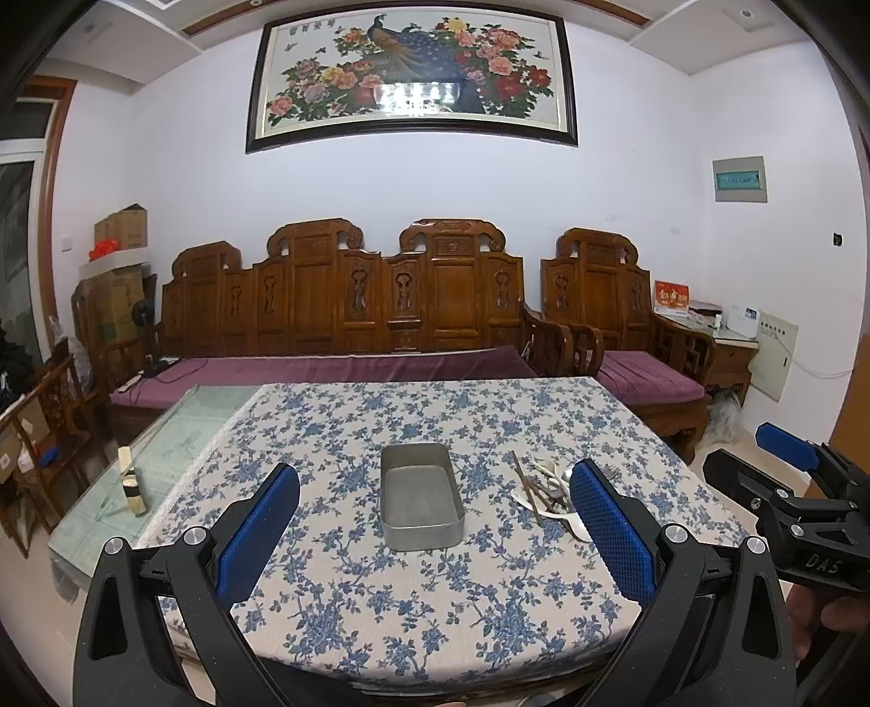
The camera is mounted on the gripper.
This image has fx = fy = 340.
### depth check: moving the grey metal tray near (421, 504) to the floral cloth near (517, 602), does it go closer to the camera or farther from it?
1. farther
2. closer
2

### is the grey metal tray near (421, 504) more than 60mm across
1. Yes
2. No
1

